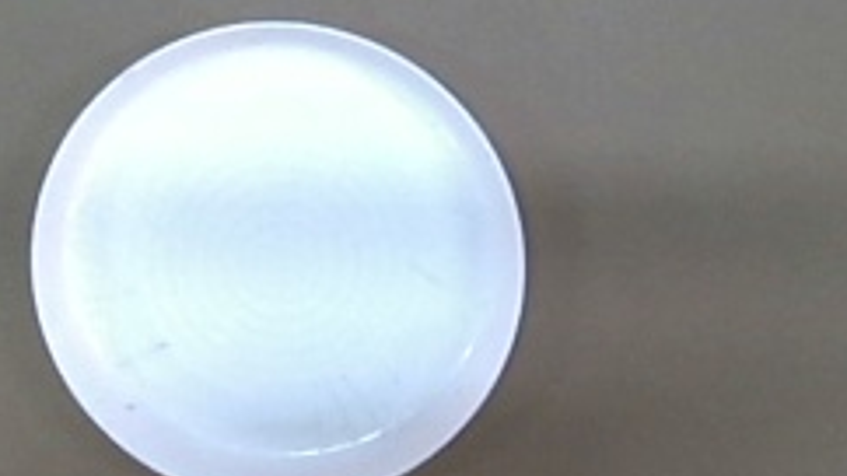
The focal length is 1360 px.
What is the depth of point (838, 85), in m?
0.507
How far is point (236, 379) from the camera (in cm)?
53.2
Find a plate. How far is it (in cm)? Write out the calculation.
Location: (274, 264)
Endpoints: (33, 264), (526, 264)
Size in the image = 526 - 33 = 493 px
Actual size ~ 18.6 cm
Depth = focal length * actual size / size in the image = 1360 * 18.6 / 493 = 51.3 cm
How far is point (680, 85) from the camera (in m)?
0.509
